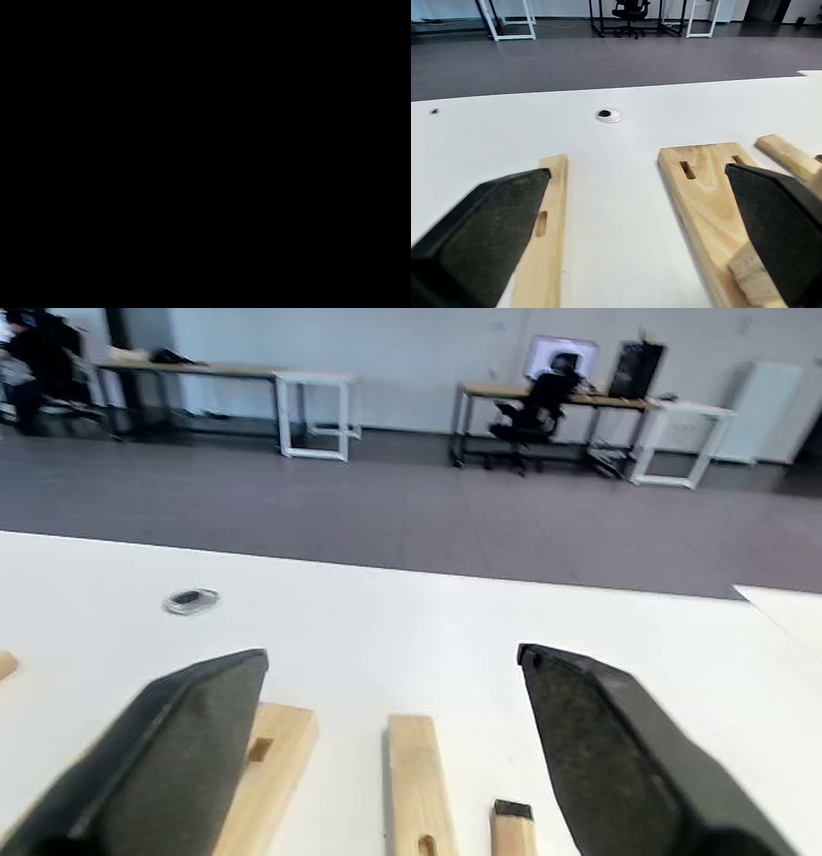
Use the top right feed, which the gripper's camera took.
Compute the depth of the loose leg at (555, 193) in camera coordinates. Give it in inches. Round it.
10 inches

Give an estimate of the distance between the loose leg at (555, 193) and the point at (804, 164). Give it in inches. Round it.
15 inches

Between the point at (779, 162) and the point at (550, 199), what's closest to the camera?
The point at (550, 199)

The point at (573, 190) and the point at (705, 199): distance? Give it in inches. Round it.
7 inches

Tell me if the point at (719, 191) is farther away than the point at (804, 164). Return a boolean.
False

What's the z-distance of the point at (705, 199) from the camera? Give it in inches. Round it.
9 inches

